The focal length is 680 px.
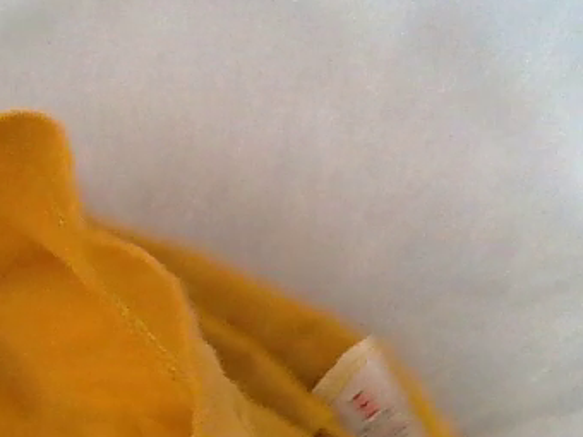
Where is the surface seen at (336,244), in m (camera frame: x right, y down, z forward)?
(0.013, 0.008, 0.201)

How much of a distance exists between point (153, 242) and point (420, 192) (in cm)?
7.8

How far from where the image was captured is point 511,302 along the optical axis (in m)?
0.19

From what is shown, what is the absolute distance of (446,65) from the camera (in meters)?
0.20

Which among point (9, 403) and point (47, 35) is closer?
point (9, 403)

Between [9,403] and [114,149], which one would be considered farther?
[114,149]

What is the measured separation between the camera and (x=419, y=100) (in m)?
0.20

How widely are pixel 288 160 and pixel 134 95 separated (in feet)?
0.18

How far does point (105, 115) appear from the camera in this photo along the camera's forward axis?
213 mm

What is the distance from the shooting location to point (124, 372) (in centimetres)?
12.4

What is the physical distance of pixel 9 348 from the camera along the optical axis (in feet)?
0.43

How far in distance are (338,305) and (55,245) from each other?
102mm

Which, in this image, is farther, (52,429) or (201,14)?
(201,14)

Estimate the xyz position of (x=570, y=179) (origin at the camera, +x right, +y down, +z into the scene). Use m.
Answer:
(0.073, -0.010, 0.191)

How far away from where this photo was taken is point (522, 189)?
19.3 centimetres

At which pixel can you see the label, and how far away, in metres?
(378, 420), 0.169 metres

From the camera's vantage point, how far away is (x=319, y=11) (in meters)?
0.20

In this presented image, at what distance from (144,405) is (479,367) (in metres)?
0.11
